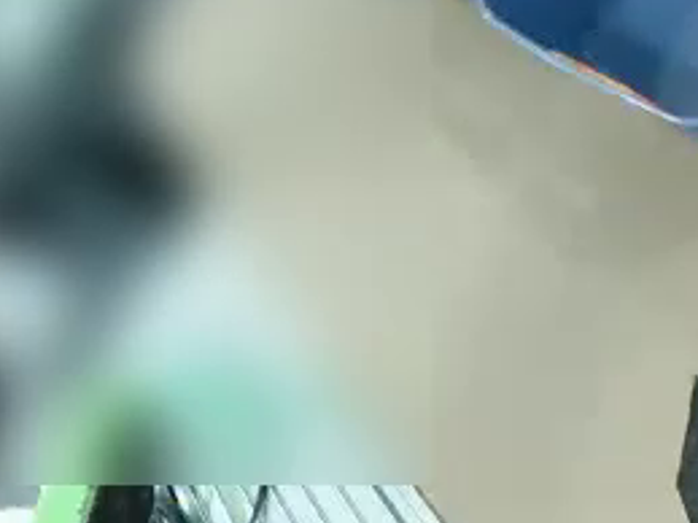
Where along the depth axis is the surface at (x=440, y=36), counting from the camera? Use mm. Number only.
657
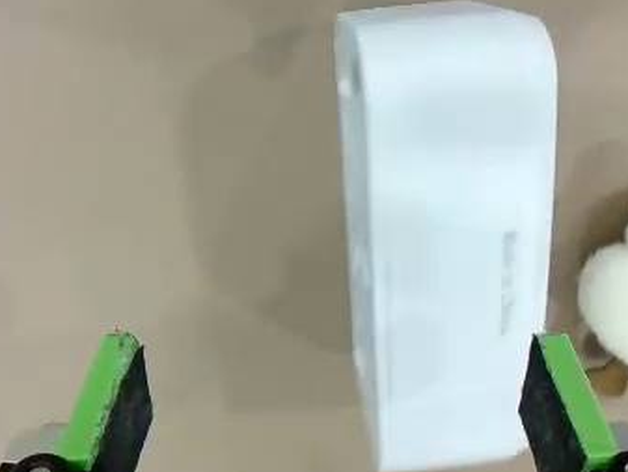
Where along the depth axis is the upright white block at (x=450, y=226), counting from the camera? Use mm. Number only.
162
